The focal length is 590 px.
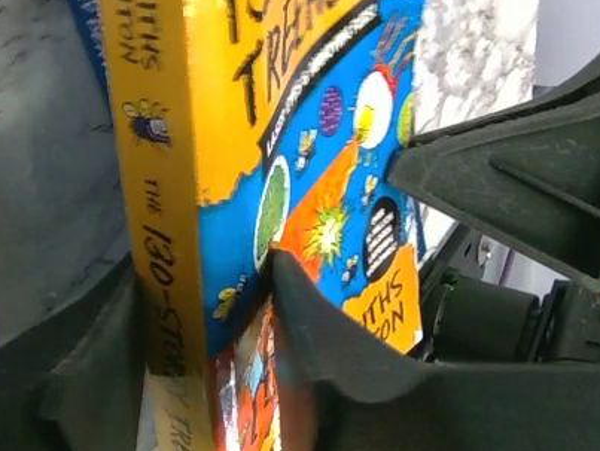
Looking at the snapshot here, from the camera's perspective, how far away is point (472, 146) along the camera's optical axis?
0.210m

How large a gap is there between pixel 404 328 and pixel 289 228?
0.114 m

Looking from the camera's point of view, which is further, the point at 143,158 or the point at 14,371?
the point at 143,158

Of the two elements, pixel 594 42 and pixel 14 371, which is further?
pixel 594 42

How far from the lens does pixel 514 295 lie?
39.9cm

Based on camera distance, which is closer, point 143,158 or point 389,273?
point 143,158

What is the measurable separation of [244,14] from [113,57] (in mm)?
26

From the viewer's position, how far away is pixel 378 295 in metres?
0.222

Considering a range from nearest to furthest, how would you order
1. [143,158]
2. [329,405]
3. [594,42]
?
[329,405] < [143,158] < [594,42]

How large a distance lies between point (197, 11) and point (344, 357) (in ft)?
0.197

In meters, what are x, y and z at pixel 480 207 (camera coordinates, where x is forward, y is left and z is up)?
(0.216, -0.064, 0.007)

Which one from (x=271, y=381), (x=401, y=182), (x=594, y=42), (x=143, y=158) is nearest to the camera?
(x=143, y=158)

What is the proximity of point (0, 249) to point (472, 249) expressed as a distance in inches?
15.27

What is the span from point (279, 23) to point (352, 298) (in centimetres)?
10.8

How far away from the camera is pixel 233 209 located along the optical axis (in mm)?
118

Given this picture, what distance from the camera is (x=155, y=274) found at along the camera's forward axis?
0.120 meters

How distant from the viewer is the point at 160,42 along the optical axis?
0.316 ft

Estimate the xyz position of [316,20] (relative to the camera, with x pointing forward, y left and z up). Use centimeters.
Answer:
(14.1, -0.4, 5.0)

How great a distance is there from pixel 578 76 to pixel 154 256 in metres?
0.193

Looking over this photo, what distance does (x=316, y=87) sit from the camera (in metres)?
0.151

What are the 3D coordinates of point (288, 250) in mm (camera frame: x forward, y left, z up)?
(157, 3, -7)

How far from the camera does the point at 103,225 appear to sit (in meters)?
0.163

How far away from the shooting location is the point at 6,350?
82 mm
